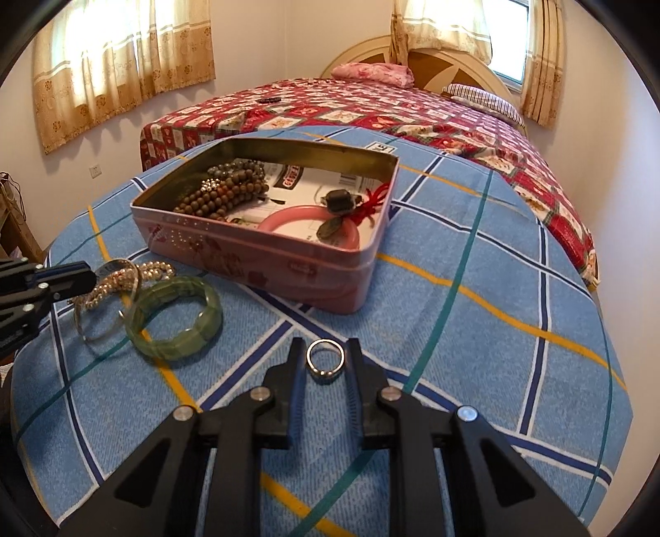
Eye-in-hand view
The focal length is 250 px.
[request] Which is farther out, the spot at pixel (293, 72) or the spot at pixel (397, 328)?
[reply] The spot at pixel (293, 72), I'd say.
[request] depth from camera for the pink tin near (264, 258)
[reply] I'd say 5.4 inches.
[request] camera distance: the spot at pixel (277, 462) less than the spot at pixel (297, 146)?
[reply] Yes.
